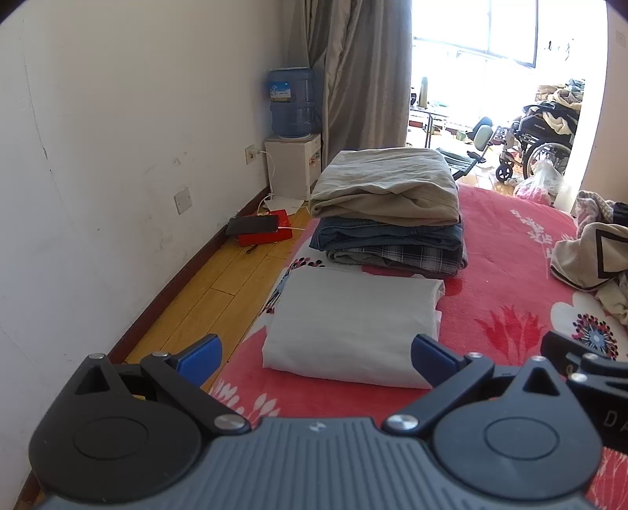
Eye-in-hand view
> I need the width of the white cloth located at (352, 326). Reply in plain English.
The white cloth located at (352, 326) has a width of 21.5 centimeters.
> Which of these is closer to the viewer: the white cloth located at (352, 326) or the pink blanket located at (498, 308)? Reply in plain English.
When the white cloth located at (352, 326) and the pink blanket are compared by distance to the camera, the closer is the white cloth.
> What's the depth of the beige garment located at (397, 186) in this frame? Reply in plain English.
From where the picture was taken, the beige garment located at (397, 186) is about 41.1 centimeters away.
